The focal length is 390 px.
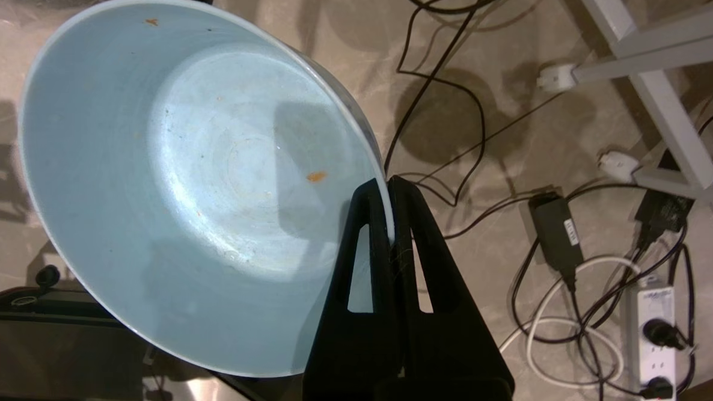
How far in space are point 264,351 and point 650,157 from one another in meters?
0.68

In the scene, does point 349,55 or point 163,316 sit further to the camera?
point 349,55

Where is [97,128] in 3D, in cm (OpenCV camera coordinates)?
(-9.5, -2.6, 14.0)

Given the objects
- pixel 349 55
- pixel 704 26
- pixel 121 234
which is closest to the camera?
pixel 121 234

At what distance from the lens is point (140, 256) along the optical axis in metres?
0.16

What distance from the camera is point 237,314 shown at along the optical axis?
170 millimetres

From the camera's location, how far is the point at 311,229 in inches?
6.83

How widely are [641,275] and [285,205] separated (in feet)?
2.26

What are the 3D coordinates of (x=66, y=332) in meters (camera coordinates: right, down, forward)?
(-0.311, 0.141, 0.405)

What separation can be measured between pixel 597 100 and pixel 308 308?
1.961ft

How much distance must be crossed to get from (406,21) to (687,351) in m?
0.74

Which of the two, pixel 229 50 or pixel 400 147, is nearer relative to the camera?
pixel 229 50

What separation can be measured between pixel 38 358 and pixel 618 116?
82.4 centimetres

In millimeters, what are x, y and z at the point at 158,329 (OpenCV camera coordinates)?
(-80, 52, 153)

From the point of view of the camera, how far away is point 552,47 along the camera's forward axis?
56.8cm

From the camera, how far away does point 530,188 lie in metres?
0.61

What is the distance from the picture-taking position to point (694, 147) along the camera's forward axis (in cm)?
47.4

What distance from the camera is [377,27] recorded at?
1.878 feet

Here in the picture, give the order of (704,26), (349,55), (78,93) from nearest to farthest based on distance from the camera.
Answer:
(78,93) < (704,26) < (349,55)

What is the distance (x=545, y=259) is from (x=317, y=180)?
587 mm

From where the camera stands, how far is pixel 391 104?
1.949 ft

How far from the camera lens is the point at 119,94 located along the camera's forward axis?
138mm

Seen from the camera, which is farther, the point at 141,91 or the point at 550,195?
the point at 550,195
